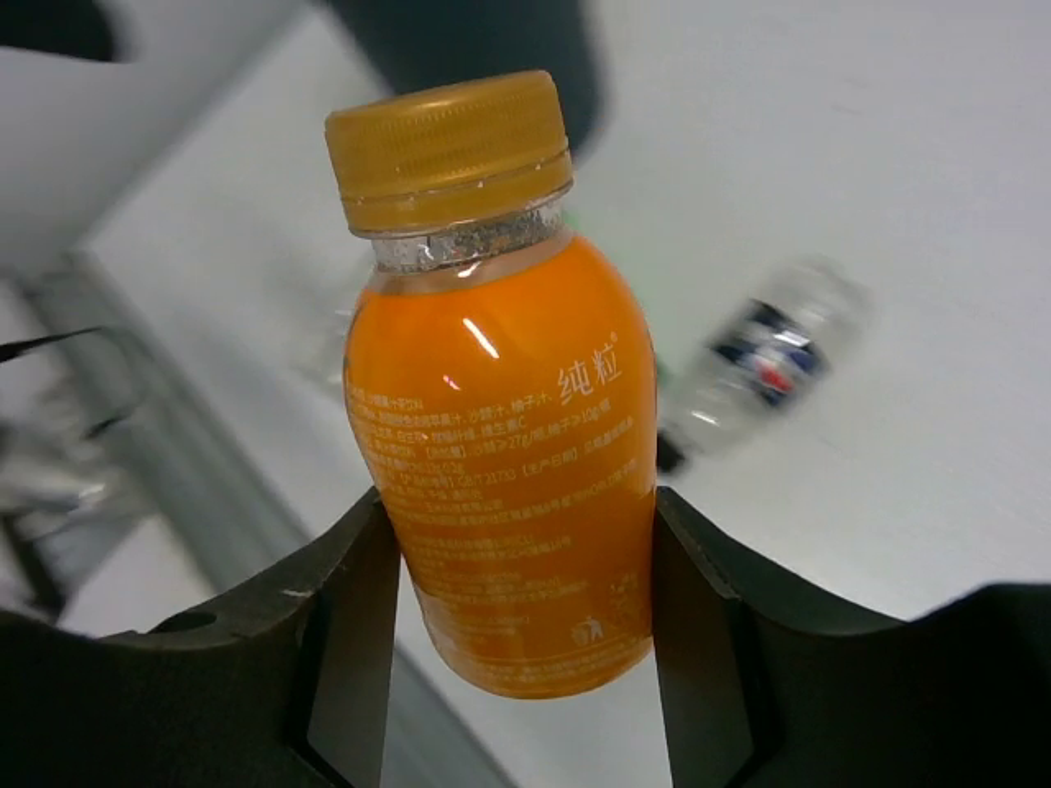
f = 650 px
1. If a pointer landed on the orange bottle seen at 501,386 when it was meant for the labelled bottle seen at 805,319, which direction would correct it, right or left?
right
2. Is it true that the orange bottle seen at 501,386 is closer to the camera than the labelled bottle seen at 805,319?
yes
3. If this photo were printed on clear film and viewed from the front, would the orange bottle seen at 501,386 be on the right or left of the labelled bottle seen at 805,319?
left
